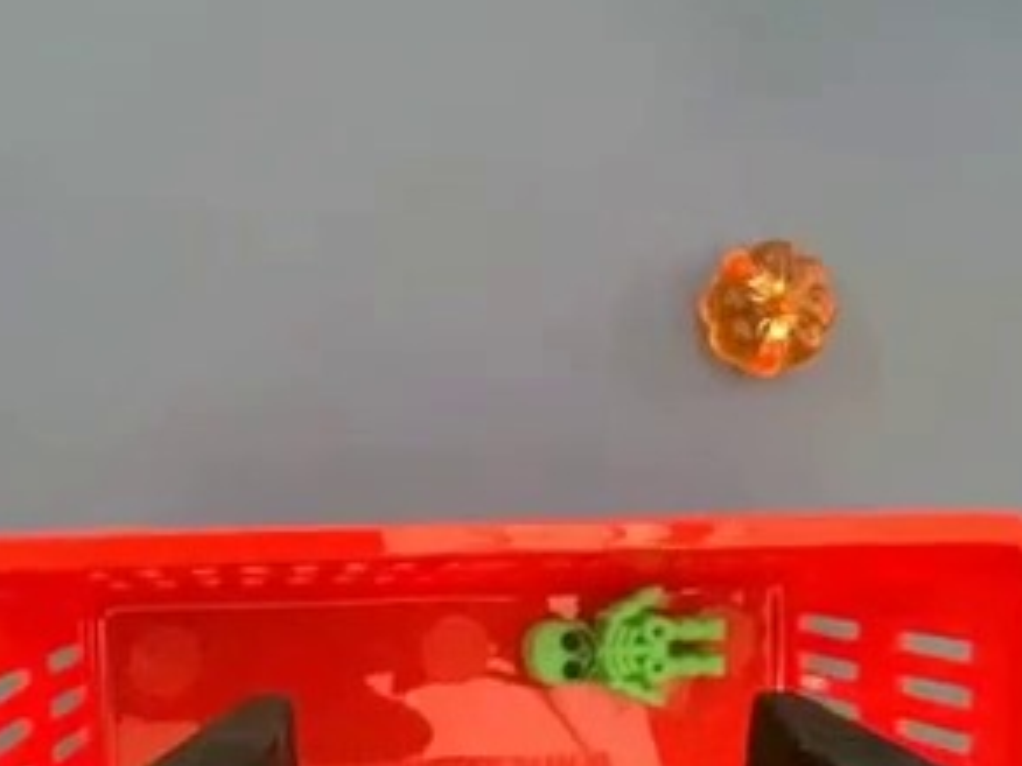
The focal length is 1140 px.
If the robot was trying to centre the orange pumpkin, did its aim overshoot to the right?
no
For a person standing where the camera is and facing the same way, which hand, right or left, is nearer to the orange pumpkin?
right
